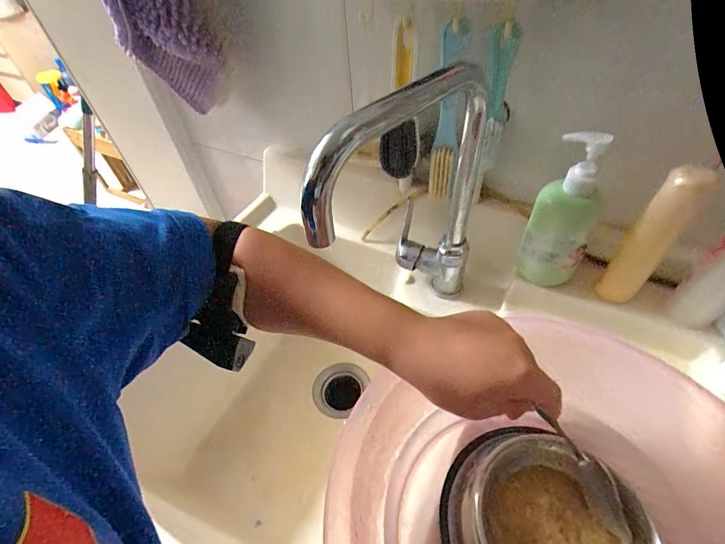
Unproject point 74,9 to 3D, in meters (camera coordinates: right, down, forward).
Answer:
(-0.462, -0.421, 0.584)

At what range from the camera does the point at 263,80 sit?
2.150 ft

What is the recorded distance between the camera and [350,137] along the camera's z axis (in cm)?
24.9

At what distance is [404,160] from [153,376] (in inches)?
23.64

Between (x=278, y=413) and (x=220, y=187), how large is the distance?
0.573 meters

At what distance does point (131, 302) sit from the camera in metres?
0.254

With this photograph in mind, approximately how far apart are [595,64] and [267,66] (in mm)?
467

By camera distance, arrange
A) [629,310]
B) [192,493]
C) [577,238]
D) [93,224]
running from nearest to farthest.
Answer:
[93,224] < [577,238] < [629,310] < [192,493]

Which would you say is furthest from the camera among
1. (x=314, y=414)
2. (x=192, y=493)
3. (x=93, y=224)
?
(x=314, y=414)

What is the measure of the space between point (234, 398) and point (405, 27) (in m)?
0.662

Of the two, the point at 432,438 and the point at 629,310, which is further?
the point at 629,310

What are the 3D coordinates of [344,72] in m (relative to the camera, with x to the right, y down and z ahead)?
(-0.028, -0.316, 0.579)

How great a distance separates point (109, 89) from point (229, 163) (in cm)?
25.5

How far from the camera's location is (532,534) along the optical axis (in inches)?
11.40

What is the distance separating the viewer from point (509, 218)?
1.809 feet

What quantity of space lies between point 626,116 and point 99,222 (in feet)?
2.051

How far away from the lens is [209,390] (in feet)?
2.306

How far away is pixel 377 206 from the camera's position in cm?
78.9

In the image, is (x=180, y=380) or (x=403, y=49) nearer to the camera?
(x=403, y=49)

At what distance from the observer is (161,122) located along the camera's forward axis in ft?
2.449

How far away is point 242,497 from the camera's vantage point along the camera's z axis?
1.910 feet

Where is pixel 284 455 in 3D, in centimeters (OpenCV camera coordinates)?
(-13.8, 32.3, 64.4)

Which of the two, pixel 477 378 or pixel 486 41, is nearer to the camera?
pixel 477 378
